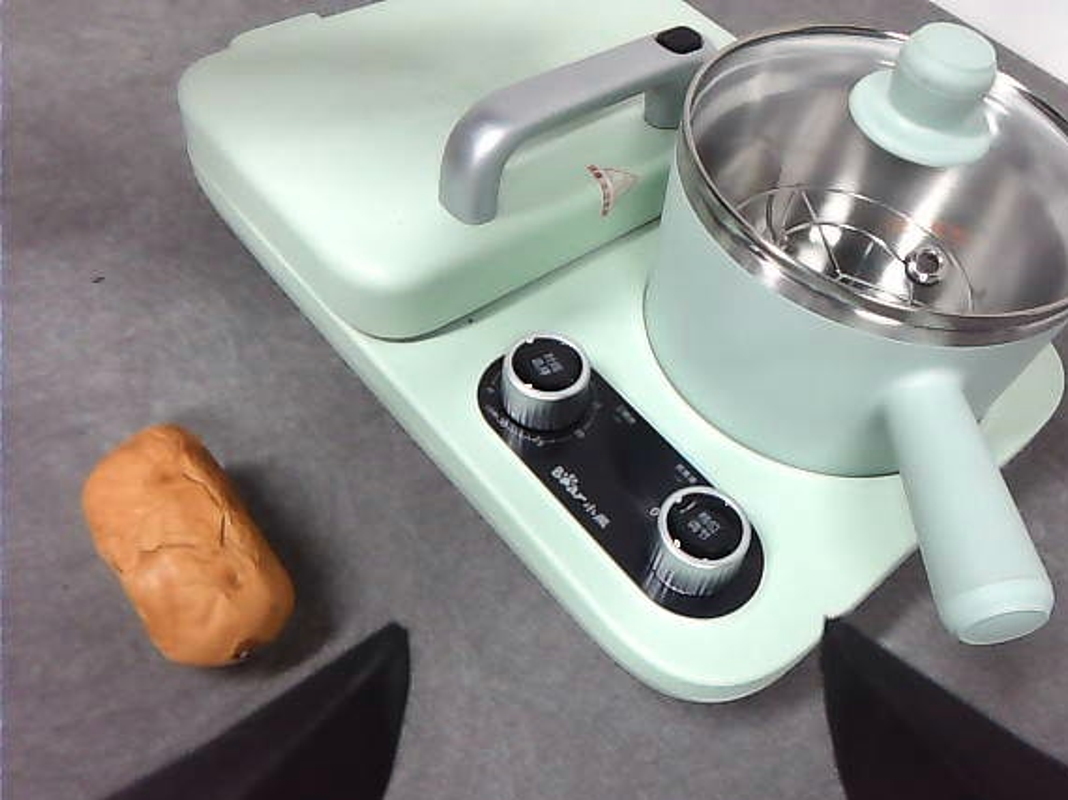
Suppose each object is pasted where the other one was. Is the lid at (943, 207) now to the left or right of the potato?
(A) right
(B) left
=> (B)
Which side of the lid is the potato on, left or right?
(A) right
(B) left
=> (B)
